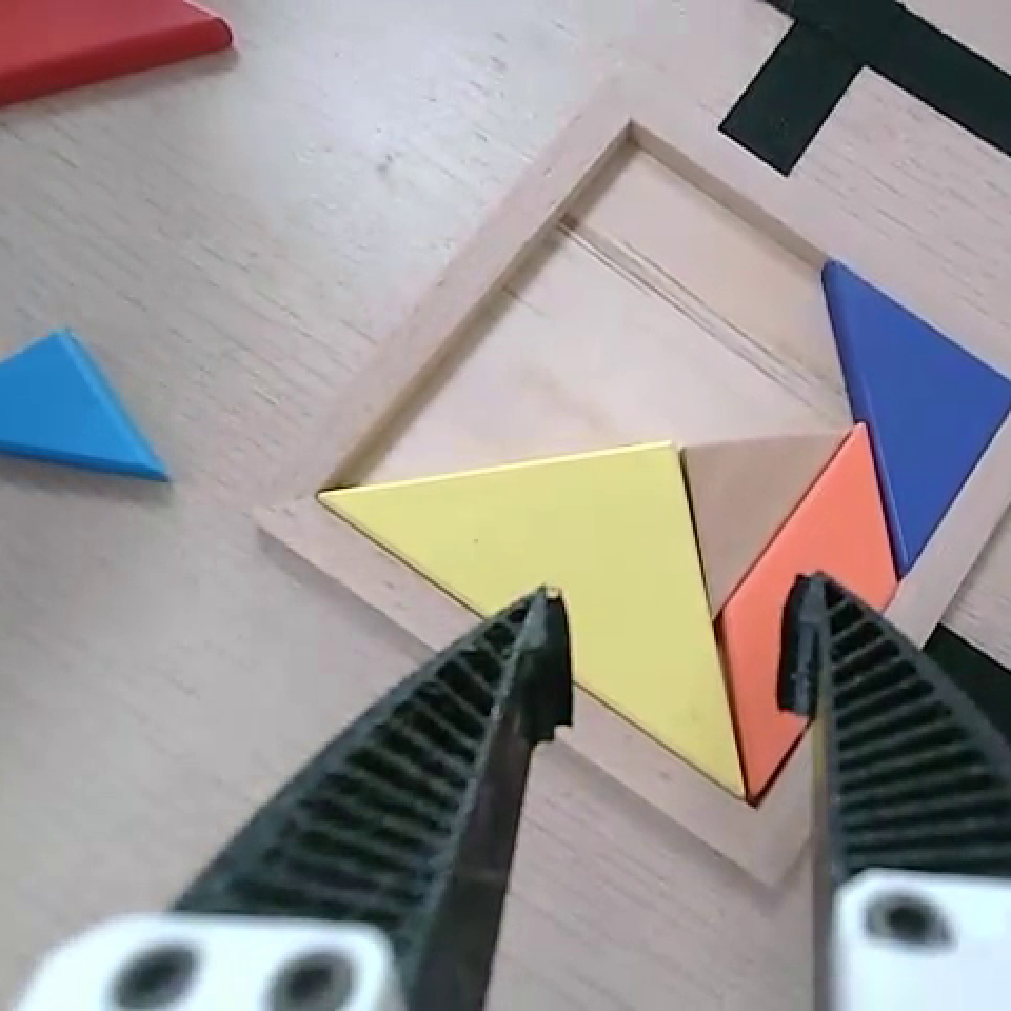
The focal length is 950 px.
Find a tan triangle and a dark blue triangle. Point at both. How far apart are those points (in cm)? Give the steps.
Tan triangle: pixel (746, 485), depth ≈ 18.8 cm
Dark blue triangle: pixel (934, 405), depth ≈ 19.7 cm
Gap across the image ≈ 4.3 cm
Depth gap = 19.7 - 18.8 = 0.9 cm
Straight-line distance = √(gap across the image² + depth gap²) = √(4.3² + 0.9²) = 4.4 cm
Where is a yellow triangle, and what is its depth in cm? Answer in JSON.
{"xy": [597, 525], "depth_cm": 18.4}
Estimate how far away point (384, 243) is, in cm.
20.0
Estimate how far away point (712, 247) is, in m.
0.21
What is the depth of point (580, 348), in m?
0.20
